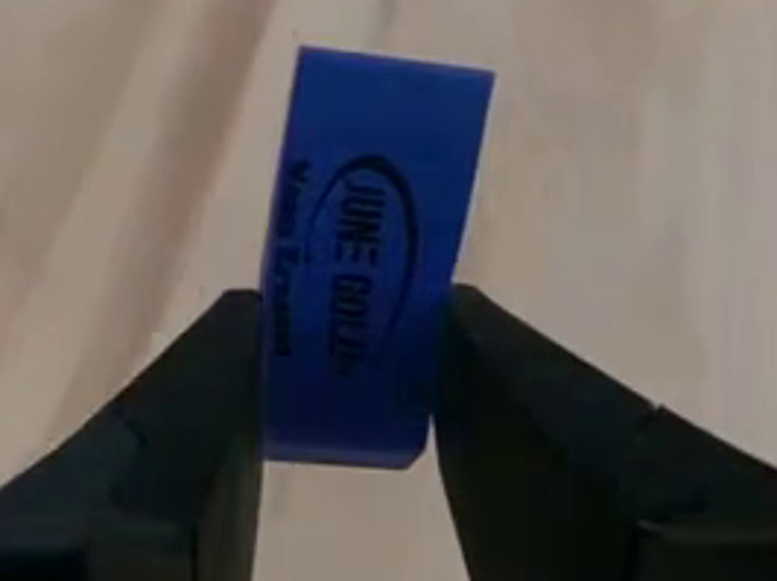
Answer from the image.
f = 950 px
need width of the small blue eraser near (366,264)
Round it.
That'd be about 2 cm.
